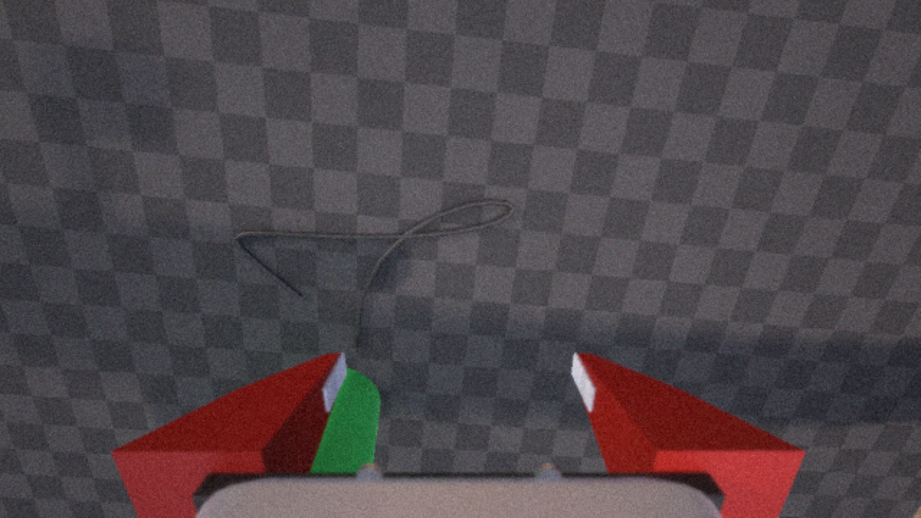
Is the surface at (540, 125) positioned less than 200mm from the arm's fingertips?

yes

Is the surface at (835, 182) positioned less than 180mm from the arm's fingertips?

no

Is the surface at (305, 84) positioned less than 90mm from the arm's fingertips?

no

